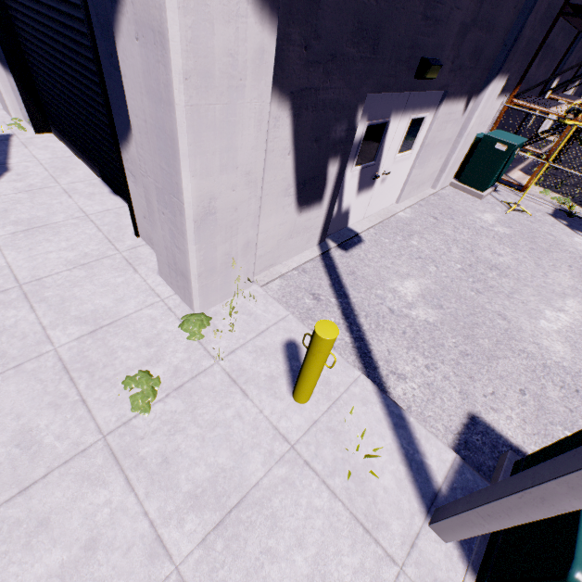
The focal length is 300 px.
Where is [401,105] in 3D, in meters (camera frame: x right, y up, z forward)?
(1.91, 3.21, 5.11)

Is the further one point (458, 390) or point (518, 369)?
point (518, 369)

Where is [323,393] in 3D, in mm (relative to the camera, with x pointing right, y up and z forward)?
(378, -1174, 3417)

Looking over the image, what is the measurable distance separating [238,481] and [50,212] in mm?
5226

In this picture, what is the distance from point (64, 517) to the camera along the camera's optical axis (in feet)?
7.58

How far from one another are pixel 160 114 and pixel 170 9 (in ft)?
2.41

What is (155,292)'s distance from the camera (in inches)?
161

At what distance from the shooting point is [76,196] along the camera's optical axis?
541 cm

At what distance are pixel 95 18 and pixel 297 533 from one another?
520 centimetres

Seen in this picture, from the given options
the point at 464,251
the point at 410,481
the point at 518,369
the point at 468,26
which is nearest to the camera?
the point at 410,481

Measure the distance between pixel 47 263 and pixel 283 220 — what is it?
3.38 m

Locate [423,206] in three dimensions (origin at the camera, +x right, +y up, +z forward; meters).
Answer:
(3.53, 2.27, 7.92)

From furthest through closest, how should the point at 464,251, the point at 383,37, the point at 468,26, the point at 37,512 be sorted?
the point at 464,251, the point at 468,26, the point at 383,37, the point at 37,512

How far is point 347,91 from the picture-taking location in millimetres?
3803

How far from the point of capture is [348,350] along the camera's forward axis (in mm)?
4093

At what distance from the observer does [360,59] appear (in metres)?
3.66

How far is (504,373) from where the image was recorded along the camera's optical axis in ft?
14.0

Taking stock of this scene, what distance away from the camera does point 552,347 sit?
15.8 ft

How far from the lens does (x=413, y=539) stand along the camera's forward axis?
2576mm

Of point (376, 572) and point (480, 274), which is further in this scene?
point (480, 274)

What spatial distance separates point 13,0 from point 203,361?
7.42 m

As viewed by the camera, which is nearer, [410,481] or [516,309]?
[410,481]

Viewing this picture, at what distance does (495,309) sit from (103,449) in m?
6.01
